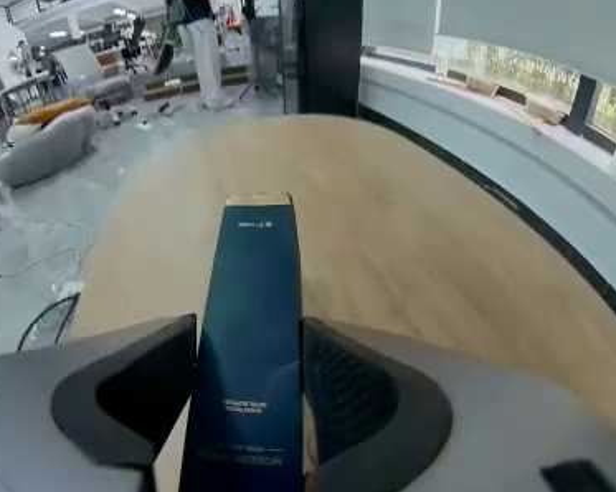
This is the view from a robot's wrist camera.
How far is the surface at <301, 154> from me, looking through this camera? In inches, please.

about 14.7 in

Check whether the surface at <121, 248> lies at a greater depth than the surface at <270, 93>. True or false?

false

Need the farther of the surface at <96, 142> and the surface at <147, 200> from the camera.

the surface at <96, 142>

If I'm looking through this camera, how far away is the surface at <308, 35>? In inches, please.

about 40.7 in

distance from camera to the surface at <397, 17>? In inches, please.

about 47.8 in

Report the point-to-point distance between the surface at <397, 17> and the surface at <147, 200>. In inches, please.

about 74.2 in

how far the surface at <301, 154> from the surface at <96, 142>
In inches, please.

about 85.1 in

